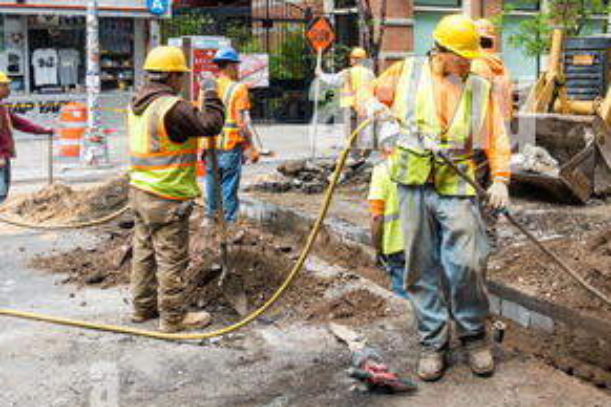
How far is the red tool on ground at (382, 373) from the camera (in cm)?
430.5
